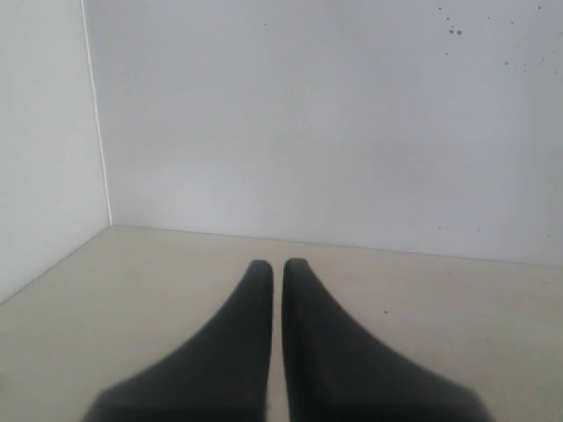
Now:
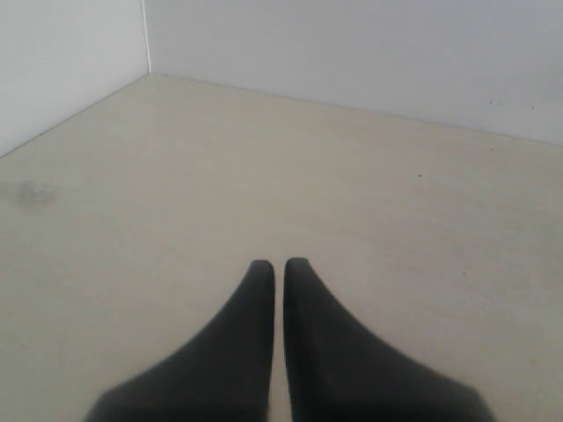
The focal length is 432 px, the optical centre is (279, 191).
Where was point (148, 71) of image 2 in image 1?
[109, 224]
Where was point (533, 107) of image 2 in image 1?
[476, 226]
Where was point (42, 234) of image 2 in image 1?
out of view
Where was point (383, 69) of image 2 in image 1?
[333, 204]
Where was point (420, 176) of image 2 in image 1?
[385, 308]
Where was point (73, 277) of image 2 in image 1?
out of view
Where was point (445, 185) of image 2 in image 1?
[411, 315]
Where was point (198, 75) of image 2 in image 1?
[158, 226]
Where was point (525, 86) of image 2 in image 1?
[464, 208]
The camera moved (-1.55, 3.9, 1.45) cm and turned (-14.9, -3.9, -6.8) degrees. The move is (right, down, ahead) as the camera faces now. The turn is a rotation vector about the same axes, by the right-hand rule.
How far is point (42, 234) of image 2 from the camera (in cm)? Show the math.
Same point in image 1: out of view, so can't triangulate
Depth ≈ 38.6 cm
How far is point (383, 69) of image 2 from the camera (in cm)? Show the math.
Same point in image 1: (333, 204)
Lens distortion: small
Without the rotation = (333, 204) rotated by (14.9, 3.9, 6.8) degrees = (370, 98)
Parallax in y = 98 − 69 = 29 px
Pixels from centre = 98 − 191 = -93 px
Depth = (focal length × move down − pixels from centre × move ahead) / parallax = (432 × 3.9 − (-93) × 1.45) / 29 = (1684.8 − (-134.85)) / 29 = 1819.65 / 29 = 62.7 cm
